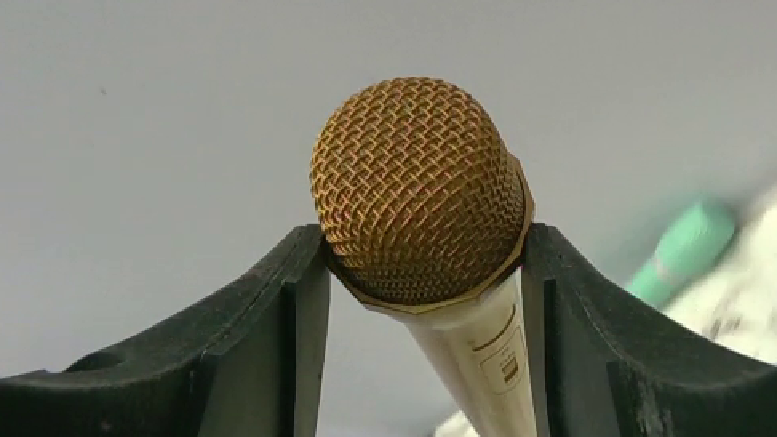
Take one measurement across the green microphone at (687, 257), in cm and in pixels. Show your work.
True span: about 4.5 cm
Edges: (662, 238), (707, 271)
Span in the image = sqrt((707 - 662)^2 + (271 - 238)^2) = 56 px
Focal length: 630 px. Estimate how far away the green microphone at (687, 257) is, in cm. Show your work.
Distance from the camera = focal length * true span / span in the image = 630 * 4.5 / 56 = 50.6 cm
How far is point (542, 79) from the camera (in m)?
0.427
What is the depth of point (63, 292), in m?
0.663
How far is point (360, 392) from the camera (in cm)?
86.6
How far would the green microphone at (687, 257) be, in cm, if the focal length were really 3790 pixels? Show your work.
Distance from the camera = focal length * true span / span in the image = 3790 * 4.5 / 56 = 304.6 cm
